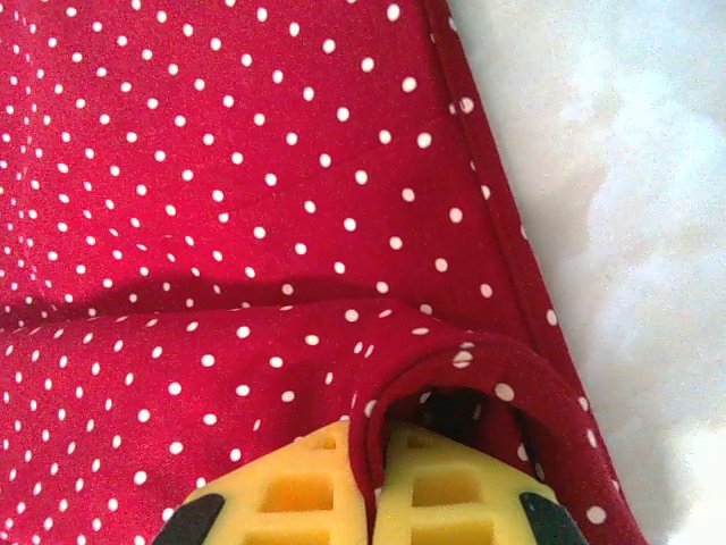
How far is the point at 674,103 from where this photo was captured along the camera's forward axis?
0.086 metres

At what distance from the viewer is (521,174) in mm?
100

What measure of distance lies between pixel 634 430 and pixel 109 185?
6.37 inches

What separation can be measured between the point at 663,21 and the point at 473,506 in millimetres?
96

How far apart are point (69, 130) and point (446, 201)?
13.3cm

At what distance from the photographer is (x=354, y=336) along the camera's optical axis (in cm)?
10.4

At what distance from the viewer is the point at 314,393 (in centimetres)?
11.1

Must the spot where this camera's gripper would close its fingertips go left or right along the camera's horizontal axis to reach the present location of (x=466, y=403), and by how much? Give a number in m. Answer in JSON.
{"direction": "right", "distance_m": 0.021}

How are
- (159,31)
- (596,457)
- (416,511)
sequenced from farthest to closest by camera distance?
(159,31) > (596,457) > (416,511)

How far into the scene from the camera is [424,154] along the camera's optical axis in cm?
10.1

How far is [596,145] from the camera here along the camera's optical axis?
0.305 ft

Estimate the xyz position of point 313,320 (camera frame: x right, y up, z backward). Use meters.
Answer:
(-0.012, -0.011, -0.112)

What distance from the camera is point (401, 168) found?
0.104m

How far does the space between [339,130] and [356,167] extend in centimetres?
1.1

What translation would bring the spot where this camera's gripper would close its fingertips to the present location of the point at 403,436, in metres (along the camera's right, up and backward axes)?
(0.007, 0.006, 0.010)

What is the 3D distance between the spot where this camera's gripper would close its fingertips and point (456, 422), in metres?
0.020

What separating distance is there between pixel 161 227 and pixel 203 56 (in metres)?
0.052

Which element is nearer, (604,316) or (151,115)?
(604,316)

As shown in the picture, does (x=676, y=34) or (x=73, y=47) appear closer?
(x=676, y=34)

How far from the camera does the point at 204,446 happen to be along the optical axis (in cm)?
12.3

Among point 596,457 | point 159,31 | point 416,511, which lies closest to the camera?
point 416,511

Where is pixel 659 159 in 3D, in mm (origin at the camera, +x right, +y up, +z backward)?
(59, 23, -88)

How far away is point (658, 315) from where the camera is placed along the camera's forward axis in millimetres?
90

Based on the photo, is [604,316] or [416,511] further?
[604,316]

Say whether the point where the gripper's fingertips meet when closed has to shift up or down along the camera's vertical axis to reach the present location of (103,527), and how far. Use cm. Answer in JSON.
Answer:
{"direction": "down", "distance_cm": 4.2}

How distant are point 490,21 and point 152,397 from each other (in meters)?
0.134

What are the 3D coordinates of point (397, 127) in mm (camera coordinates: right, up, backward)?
(8, 35, -103)
